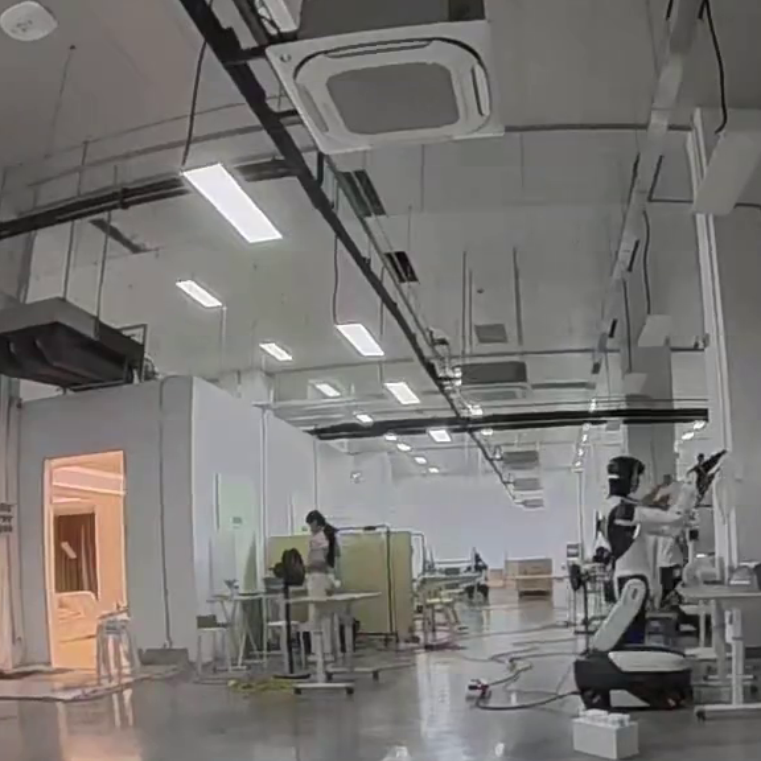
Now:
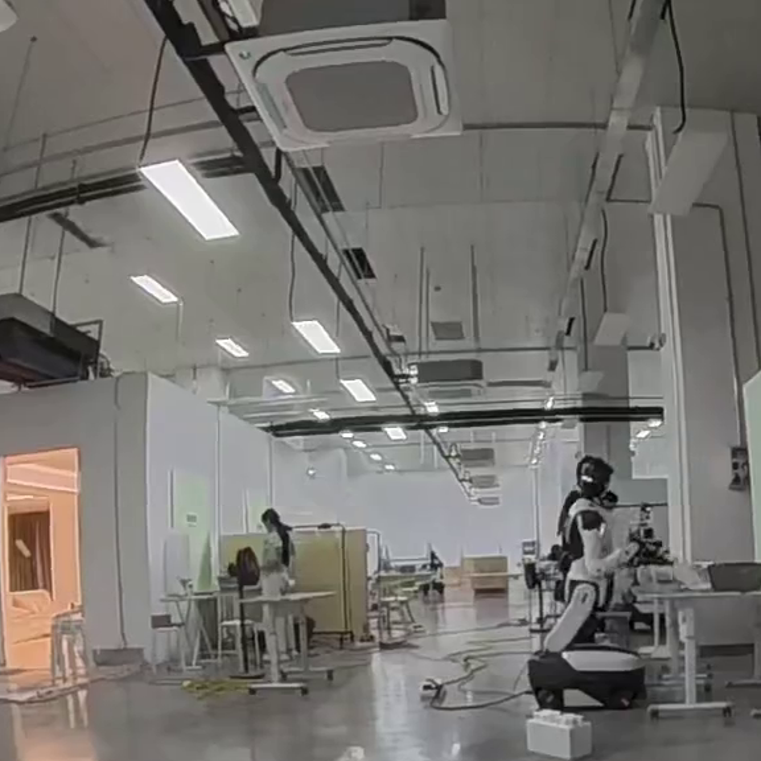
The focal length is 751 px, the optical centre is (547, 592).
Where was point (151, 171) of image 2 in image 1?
[193, 175]
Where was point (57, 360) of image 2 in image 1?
[101, 363]
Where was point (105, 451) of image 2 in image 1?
[150, 454]
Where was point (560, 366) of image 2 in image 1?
[604, 368]
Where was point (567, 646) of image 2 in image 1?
[613, 647]
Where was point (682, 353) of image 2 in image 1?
[726, 354]
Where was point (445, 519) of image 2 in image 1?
[490, 522]
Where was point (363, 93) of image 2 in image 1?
[404, 95]
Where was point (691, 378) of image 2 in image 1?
[735, 379]
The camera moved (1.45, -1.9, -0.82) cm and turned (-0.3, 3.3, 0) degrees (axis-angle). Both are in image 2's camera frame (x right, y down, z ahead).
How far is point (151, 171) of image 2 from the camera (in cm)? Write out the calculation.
Same point in image 1: (193, 175)
Lens distortion: too large to triangulate
Depth by eye ≈ 368.6 cm
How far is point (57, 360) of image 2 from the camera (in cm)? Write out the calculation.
Same point in image 1: (101, 363)
Lens distortion: too large to triangulate
Depth by eye ≈ 612.3 cm
